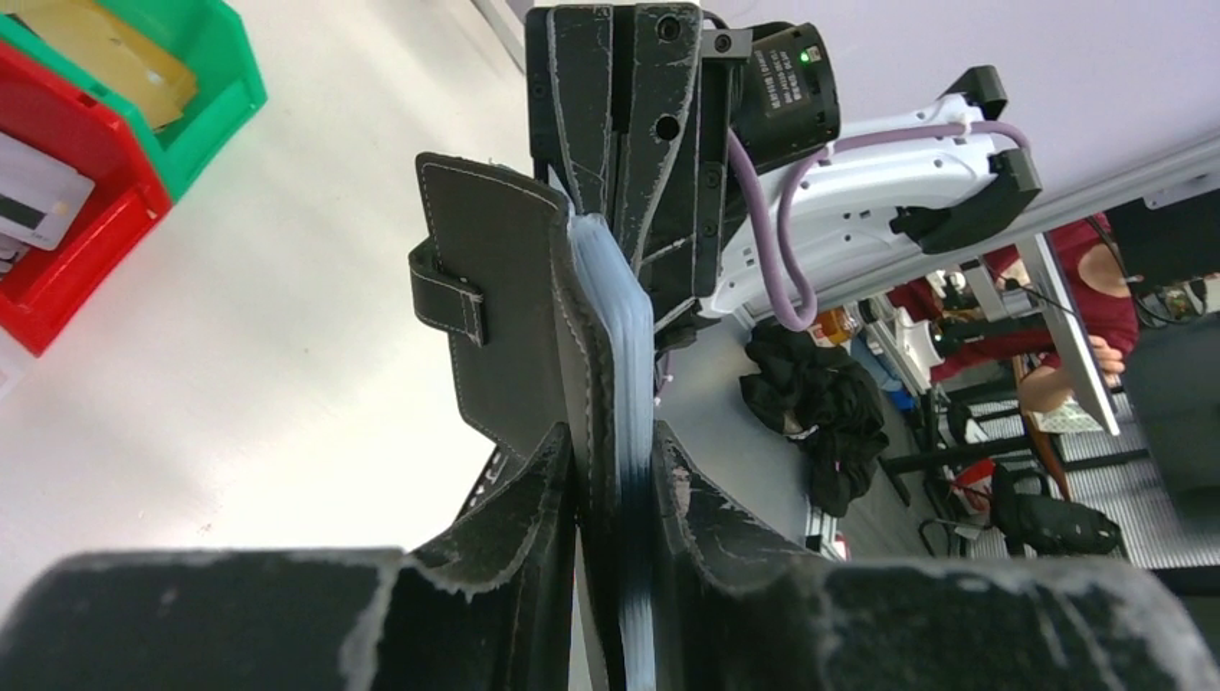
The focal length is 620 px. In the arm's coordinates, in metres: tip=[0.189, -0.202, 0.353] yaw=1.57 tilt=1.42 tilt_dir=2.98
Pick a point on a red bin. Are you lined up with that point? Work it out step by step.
Red bin: pixel (52, 115)
Going straight down, the gripper lands at: (201, 566)
Error right in the picture ≈ -0.142 m
Error up in the picture ≈ 0.214 m
Picture right, in the arm's axes = (cos(yaw), sin(yaw)) = (cos(1.57), sin(1.57)) = (0.001, 1.000)
Picture up, in the arm's axes = (-sin(yaw), cos(yaw)) = (-1.000, 0.001)
Move = error right × picture right + error up × picture up = -0.142 × (0.001, 1.000) + 0.214 × (-1.000, 0.001) = (-0.214, -0.142) m
New position = tip + move = (0.189, -0.202) + (-0.214, -0.142) = (-0.025, -0.344) m
Length of the move = √((-0.214)² + (-0.142)²) = 0.257 m
Lined up (within 0.02 m)? 0.257 ≥ 0.02, so no
